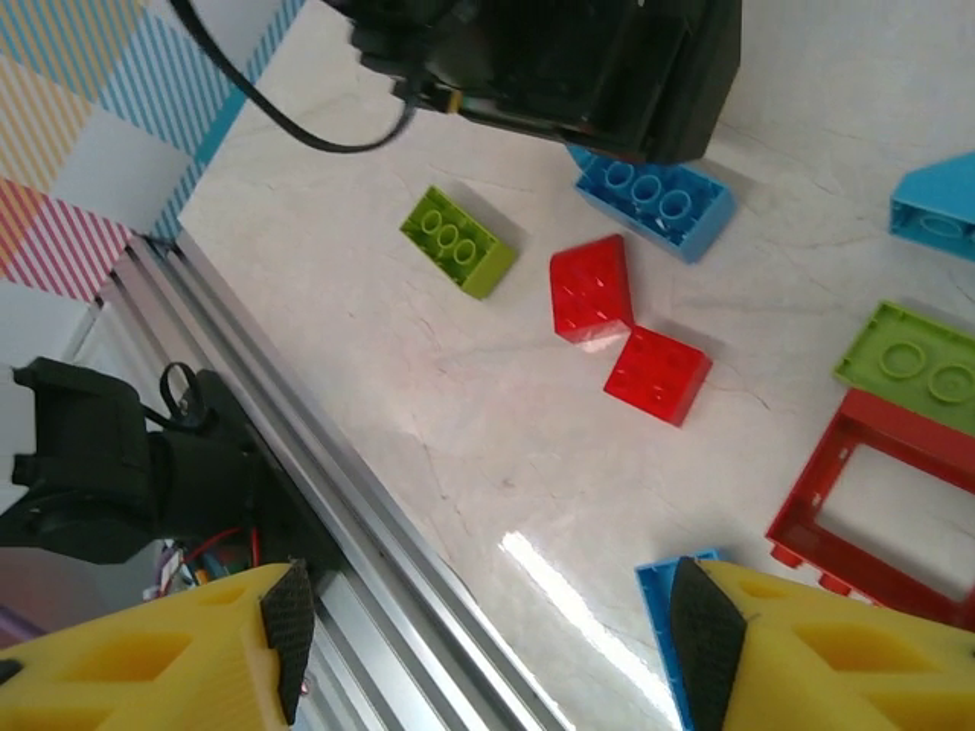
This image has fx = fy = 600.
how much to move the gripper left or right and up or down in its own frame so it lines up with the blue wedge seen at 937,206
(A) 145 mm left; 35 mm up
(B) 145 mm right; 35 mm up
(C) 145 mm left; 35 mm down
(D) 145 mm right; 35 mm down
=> B
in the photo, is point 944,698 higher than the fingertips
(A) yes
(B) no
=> B
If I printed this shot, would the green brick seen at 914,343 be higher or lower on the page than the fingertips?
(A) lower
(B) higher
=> B
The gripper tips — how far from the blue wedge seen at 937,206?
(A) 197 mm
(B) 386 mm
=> A
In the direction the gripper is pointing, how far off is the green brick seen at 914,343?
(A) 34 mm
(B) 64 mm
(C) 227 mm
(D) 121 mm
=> D
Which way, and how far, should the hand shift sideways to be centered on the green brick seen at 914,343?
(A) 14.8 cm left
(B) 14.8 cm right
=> B
